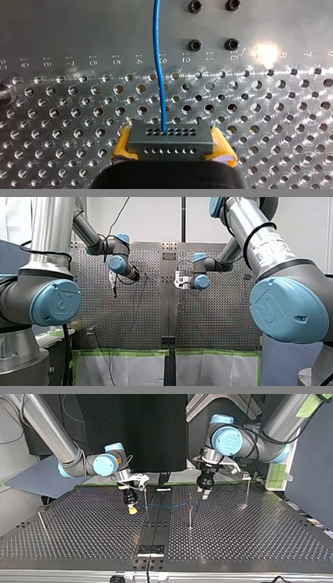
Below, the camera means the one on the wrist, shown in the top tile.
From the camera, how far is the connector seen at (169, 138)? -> From the lens, the connector seen at (169, 138) is about 0.111 m away.
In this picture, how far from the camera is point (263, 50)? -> From where the picture was taken, point (263, 50) is about 0.198 m away.
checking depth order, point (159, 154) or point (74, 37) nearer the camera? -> Of point (159, 154) and point (74, 37), the lower depth value goes to point (159, 154).
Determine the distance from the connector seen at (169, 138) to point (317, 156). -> From the connector seen at (169, 138) to point (317, 156) it is 0.177 m.
